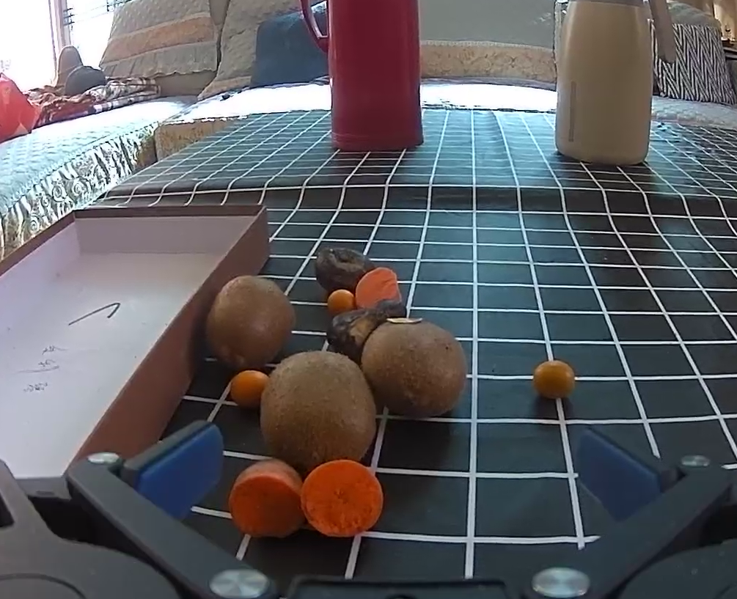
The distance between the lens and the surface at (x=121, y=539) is 67 millimetres.
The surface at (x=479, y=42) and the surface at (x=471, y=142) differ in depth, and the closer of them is the surface at (x=471, y=142).
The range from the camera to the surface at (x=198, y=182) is 652 millimetres.
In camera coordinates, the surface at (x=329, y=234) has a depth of 516 millimetres.
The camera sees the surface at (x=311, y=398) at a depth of 244 millimetres.
